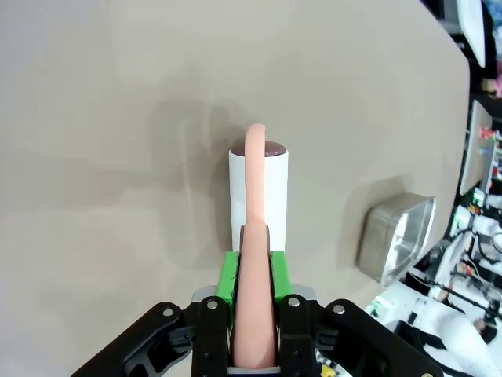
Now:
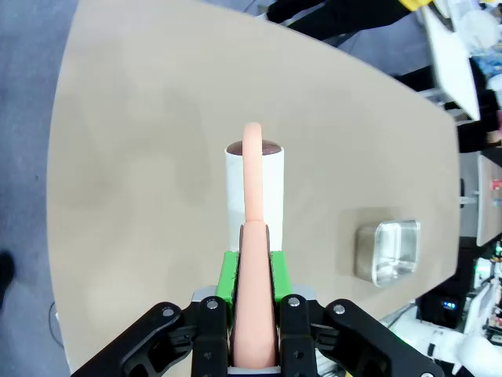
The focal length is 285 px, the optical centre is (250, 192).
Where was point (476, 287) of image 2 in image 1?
[452, 234]
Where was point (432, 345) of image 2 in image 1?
[414, 315]
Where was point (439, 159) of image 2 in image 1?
[454, 112]
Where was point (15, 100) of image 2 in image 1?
out of view
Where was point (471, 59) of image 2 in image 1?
[482, 1]
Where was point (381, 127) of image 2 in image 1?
[410, 69]
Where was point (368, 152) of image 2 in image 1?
[393, 103]
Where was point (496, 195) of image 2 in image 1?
[483, 143]
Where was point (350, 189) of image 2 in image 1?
[366, 158]
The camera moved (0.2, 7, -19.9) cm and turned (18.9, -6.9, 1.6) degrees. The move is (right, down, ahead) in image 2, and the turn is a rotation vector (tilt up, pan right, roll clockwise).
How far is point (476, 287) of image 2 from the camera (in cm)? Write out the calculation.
Match in image 1: (452, 234)
Lens distortion: too large to triangulate
Depth by eye ~ 142.3 cm
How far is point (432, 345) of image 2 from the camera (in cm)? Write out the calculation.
Match in image 1: (414, 315)
Lens distortion: too large to triangulate
Depth by eye ~ 71.5 cm
